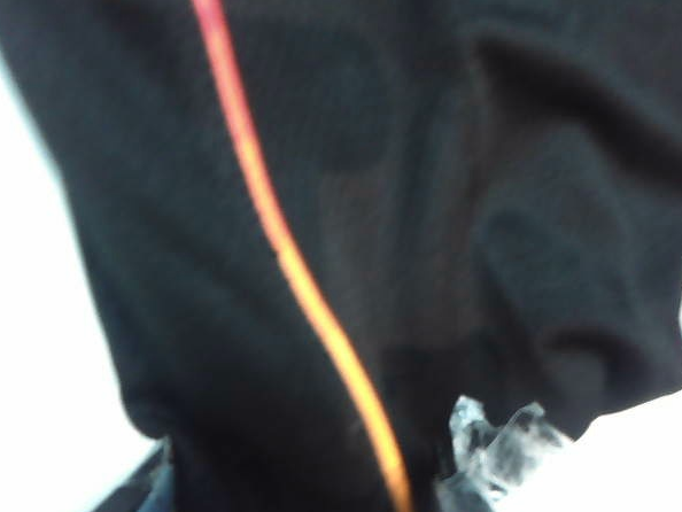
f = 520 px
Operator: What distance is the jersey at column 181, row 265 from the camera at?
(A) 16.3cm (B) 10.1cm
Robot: B
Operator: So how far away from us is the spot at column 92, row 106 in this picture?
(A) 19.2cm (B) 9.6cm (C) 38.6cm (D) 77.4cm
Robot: B
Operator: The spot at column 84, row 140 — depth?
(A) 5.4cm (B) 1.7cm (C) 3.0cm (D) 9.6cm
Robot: D
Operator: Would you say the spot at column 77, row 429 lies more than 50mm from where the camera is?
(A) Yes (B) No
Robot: A
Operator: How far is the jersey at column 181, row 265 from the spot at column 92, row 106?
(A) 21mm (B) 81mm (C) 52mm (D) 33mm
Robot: D
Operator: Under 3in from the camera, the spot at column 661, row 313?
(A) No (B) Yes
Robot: A
